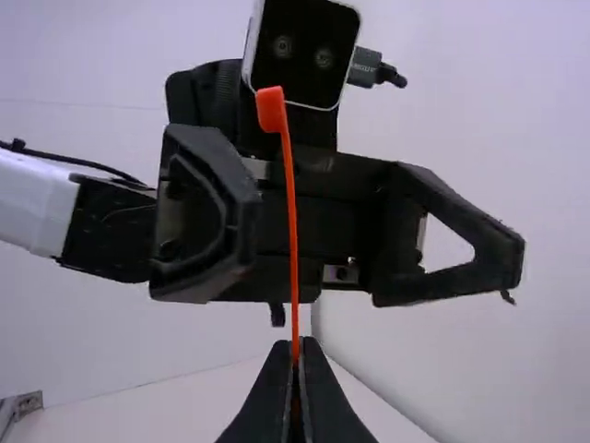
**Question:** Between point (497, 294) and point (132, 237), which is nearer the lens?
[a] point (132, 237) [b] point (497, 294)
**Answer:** a

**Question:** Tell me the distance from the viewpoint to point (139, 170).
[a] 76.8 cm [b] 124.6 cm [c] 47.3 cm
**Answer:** a

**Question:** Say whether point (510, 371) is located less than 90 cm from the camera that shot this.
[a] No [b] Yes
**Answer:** b

